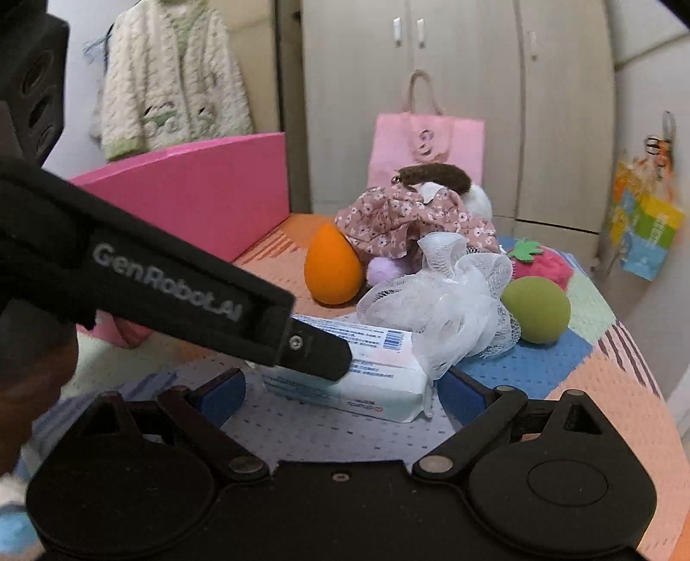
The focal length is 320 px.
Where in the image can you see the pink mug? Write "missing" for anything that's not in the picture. missing
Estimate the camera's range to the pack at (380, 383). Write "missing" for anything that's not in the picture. about 12.1 cm
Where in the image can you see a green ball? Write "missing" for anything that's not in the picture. (537, 309)
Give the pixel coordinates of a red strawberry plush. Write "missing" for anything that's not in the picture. (538, 263)
